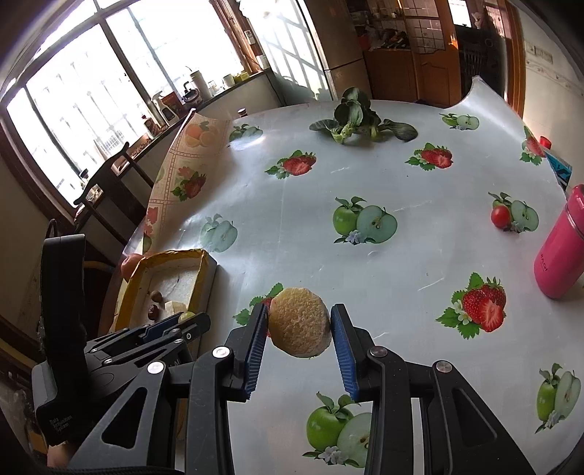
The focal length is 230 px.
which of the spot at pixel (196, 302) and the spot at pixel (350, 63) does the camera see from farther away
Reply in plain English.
The spot at pixel (350, 63) is the more distant one.
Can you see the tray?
Yes.
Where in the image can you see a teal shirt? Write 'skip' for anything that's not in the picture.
skip
